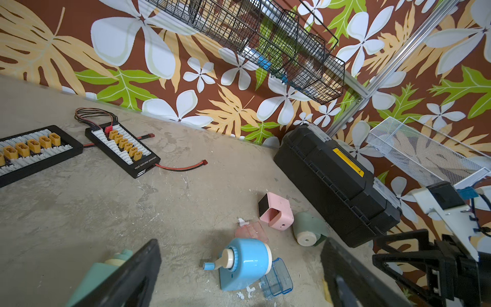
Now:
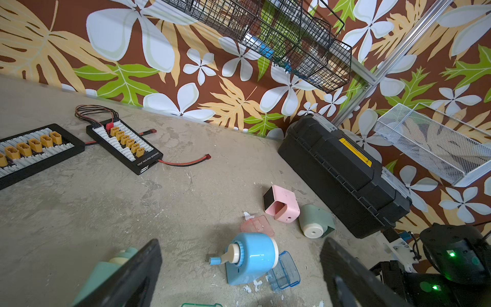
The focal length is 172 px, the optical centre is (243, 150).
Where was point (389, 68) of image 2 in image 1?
[381, 83]
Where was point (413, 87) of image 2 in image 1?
[403, 101]
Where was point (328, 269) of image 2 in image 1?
on the gripper
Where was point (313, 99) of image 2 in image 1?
[308, 110]
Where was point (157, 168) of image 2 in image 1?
[154, 172]
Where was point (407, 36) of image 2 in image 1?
[397, 54]
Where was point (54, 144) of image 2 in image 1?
[53, 145]
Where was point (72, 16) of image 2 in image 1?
[77, 22]
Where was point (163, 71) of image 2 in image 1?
[163, 77]
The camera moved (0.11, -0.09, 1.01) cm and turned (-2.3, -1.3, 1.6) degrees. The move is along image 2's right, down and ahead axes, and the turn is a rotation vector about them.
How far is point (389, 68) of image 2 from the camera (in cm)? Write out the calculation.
Match in image 1: (381, 83)
Lens distortion: small
Corrected for the turn = (381, 83) rotated by (2.3, 1.3, -1.6) degrees = (388, 70)
Parallax in y = 70 - 68 = 2 px, too small to triangulate
Depth ≈ 72.6 cm
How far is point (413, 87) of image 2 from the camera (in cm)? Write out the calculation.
Match in image 1: (403, 101)
Lens distortion: small
Corrected for the turn = (403, 101) rotated by (2.3, 1.3, -1.6) degrees = (411, 88)
Parallax in x = 411 - 413 = -2 px, too small to triangulate
Depth ≈ 65.9 cm
